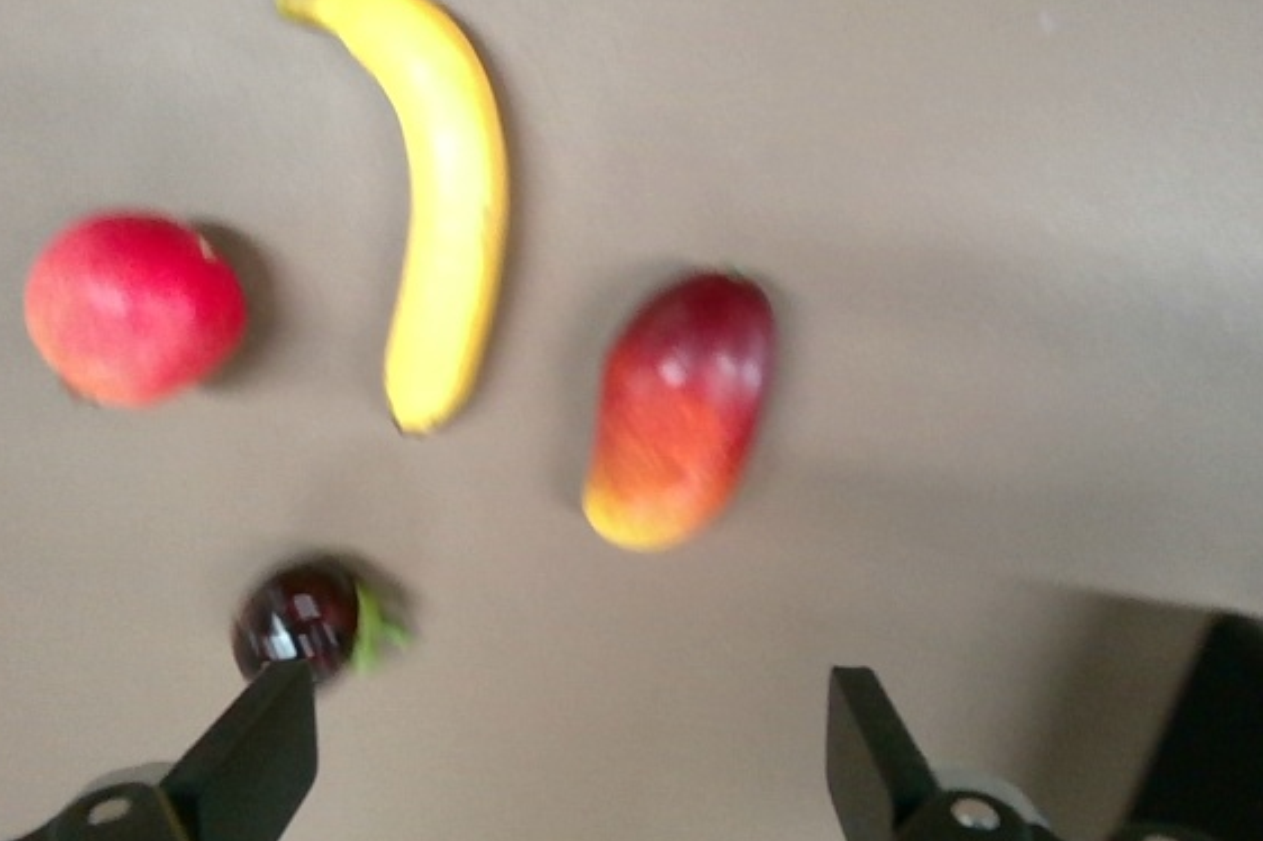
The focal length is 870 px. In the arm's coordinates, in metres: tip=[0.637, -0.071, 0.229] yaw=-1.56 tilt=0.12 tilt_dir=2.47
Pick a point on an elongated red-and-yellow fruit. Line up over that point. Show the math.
Elongated red-and-yellow fruit: pixel (682, 410)
Where the gripper would land: (634, 456)
Error right in the image ≈ 0.019 m
Error up in the image ≈ 0.020 m
Image right, in the arm's axes = (cos(yaw), sin(yaw)) = (cos(-1.56), sin(-1.56)) = (0.011, -1.000)
Image up, in the arm's axes = (-sin(yaw), cos(yaw)) = (1.000, 0.011)
Move = error right * image right + error up * image up = 0.019 * (0.011, -1.000) + 0.020 * (1.000, 0.011) = (0.020, -0.019) m
Goal = tip + move = (0.637, -0.071) + (0.020, -0.019) = (0.657, -0.090) m
Length of the move = sqrt(0.020^2 + (-0.019)^2) = 0.028 m
Lined up to begin with (within 0.02 m)? 0.028 >= 0.02, so no
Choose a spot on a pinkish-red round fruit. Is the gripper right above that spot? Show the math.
Pinkish-red round fruit: pixel (131, 309)
Where the gripper would land: (634, 456)
Error right in the image ≈ -0.192 m
Error up in the image ≈ 0.062 m
Image right, in the arm's axes = (cos(yaw), sin(yaw)) = (cos(-1.56), sin(-1.56)) = (0.011, -1.000)
Image up, in the arm's axes = (-sin(yaw), cos(yaw)) = (1.000, 0.011)
Move = error right * image right + error up * image up = -0.192 * (0.011, -1.000) + 0.062 * (1.000, 0.011) = (0.060, 0.193) m
Goal = tip + move = (0.637, -0.071) + (0.060, 0.193) = (0.697, 0.122) m
Length of the move = sqrt(0.060^2 + 0.193^2) = 0.202 m
Lined up (within 0.02 m)? 0.202 >= 0.02, so no
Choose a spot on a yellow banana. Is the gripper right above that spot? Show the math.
Yellow banana: pixel (437, 205)
Where the gripper would land: (634, 456)
Error right in the image ≈ -0.076 m
Error up in the image ≈ 0.099 m
Image right, in the arm's axes = (cos(yaw), sin(yaw)) = (cos(-1.56), sin(-1.56)) = (0.011, -1.000)
Image up, in the arm's axes = (-sin(yaw), cos(yaw)) = (1.000, 0.011)
Move = error right * image right + error up * image up = -0.076 * (0.011, -1.000) + 0.099 * (1.000, 0.011) = (0.098, 0.077) m
Goal = tip + move = (0.637, -0.071) + (0.098, 0.077) = (0.735, 0.006) m
Length of the move = sqrt(0.098^2 + 0.077^2) = 0.125 m
Lined up (within 0.02 m)? 0.125 >= 0.02, so no
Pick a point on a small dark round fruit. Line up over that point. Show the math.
Small dark round fruit: pixel (304, 624)
Where the gripper would land: (634, 456)
Error right in the image ≈ -0.145 m
Error up in the image ≈ -0.077 m
Image right, in the arm's axes = (cos(yaw), sin(yaw)) = (cos(-1.56), sin(-1.56)) = (0.011, -1.000)
Image up, in the arm's axes = (-sin(yaw), cos(yaw)) = (1.000, 0.011)
Move = error right * image right + error up * image up = -0.145 * (0.011, -1.000) + (-0.077) * (1.000, 0.011) = (-0.079, 0.144) m
Goal = tip + move = (0.637, -0.071) + (-0.079, 0.144) = (0.558, 0.073) m
Length of the move = sqrt((-0.079)^2 + 0.144^2) = 0.164 m
Lined up to begin with (within 0.02 m)? 0.164 >= 0.02, so no
